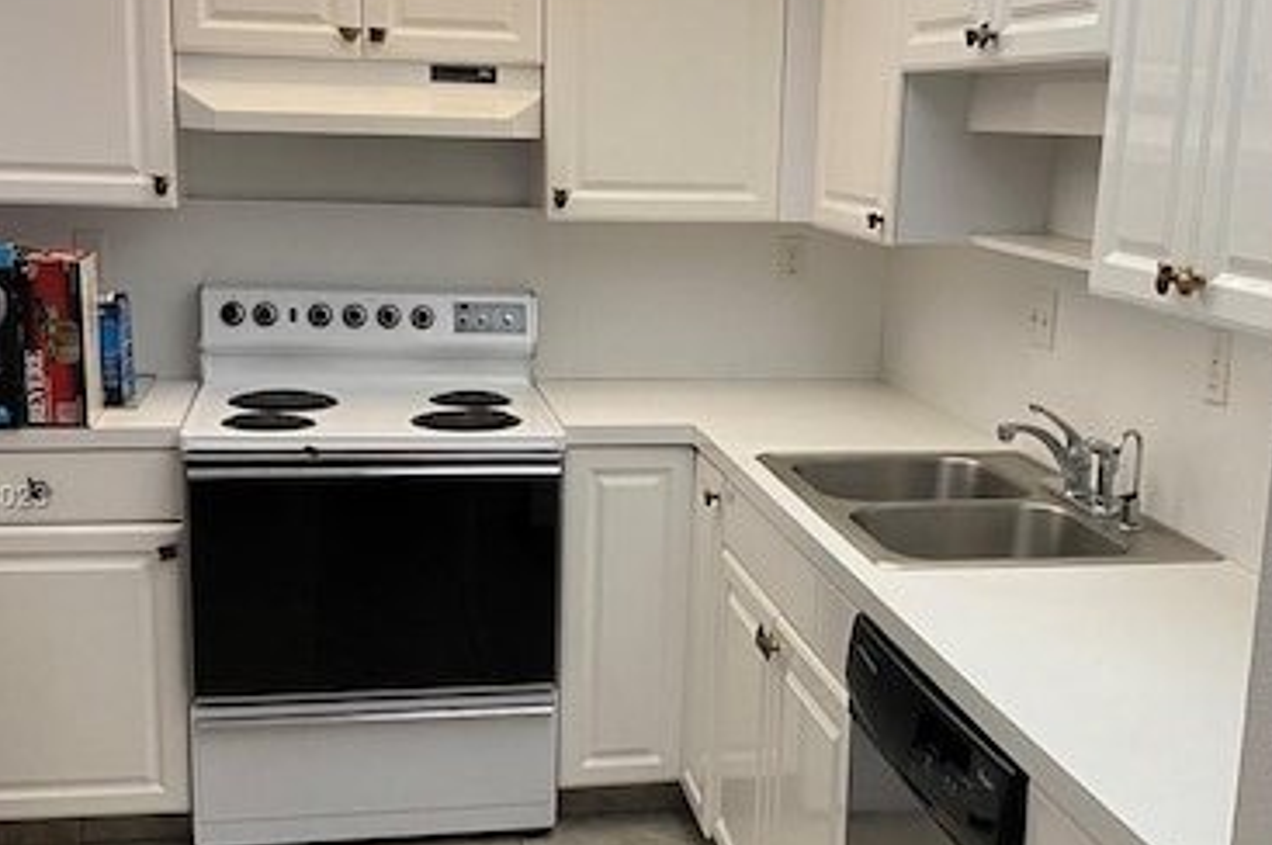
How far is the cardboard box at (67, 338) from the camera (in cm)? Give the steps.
Opposite edges: (58, 248), (65, 428)
Actual size ≈ 34.2 cm
Size in pixels = √((65 - 58)² + (428 - 248)²) = 180 px
Focal length ≈ 1640 px
Depth = focal length · actual size / size in pixels = 1640 · 34.2 / 180 = 311.6 cm
